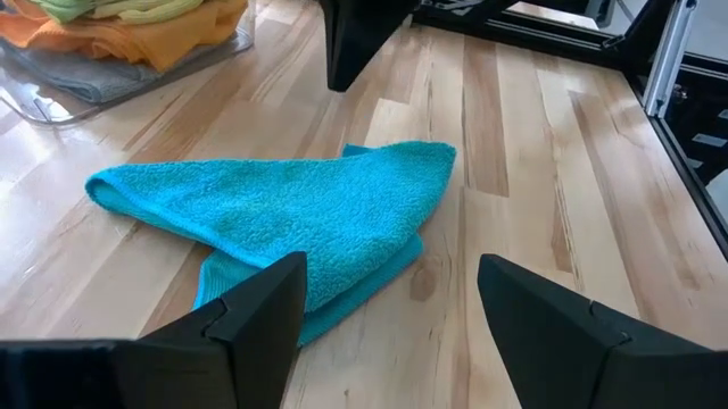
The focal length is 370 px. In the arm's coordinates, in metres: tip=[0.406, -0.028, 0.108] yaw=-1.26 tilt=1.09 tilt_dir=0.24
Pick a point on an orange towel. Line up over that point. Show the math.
Orange towel: pixel (155, 43)
Spot straight below the gripper: (354, 393)
Gap right in the image ≈ -0.187 m
Gap up in the image ≈ 0.262 m
Image right, in the arm's axes = (cos(yaw), sin(yaw)) = (cos(-1.26), sin(-1.26)) = (0.306, -0.952)
Image up, in the arm's axes = (-sin(yaw), cos(yaw)) = (0.952, 0.306)
Move = gap right × image right + gap up × image up = -0.187 × (0.306, -0.952) + 0.262 × (0.952, 0.306) = (0.192, 0.258) m
Target = tip + move = (0.406, -0.028) + (0.192, 0.258) = (0.598, 0.230) m
Distance to move = √(0.192² + 0.258²) = 0.322 m
Lined up before the move (within 0.02 m)? 0.322 ≥ 0.02, so no
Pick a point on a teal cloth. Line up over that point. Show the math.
Teal cloth: pixel (339, 209)
Spot straight below the gripper: (354, 393)
Gap right in the image ≈ -0.016 m
Gap up in the image ≈ 0.104 m
Image right, in the arm's axes = (cos(yaw), sin(yaw)) = (cos(-1.26), sin(-1.26)) = (0.306, -0.952)
Image up, in the arm's axes = (-sin(yaw), cos(yaw)) = (0.952, 0.306)
Move = gap right × image right + gap up × image up = -0.016 × (0.306, -0.952) + 0.104 × (0.952, 0.306) = (0.094, 0.047) m
Target = tip + move = (0.406, -0.028) + (0.094, 0.047) = (0.500, 0.019) m
Distance to move = √(0.094² + 0.047²) = 0.105 m
Lined up before the move (within 0.02 m)? 0.105 ≥ 0.02, so no
